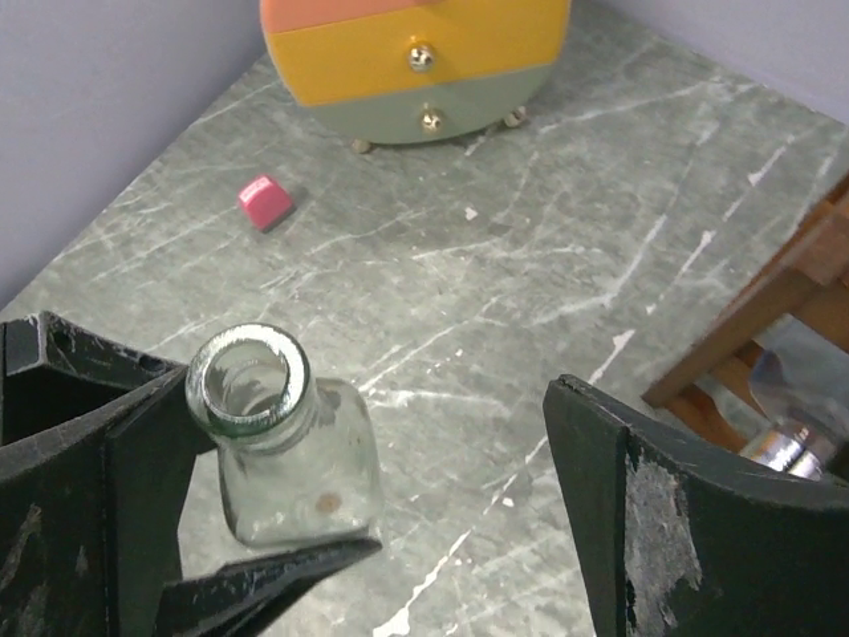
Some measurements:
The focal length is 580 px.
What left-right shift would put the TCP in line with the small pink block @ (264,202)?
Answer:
left by 12.4 cm
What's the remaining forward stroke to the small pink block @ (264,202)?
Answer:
about 35.0 cm
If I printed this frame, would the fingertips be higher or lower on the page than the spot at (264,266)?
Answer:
lower
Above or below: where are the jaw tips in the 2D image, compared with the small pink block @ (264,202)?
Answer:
below
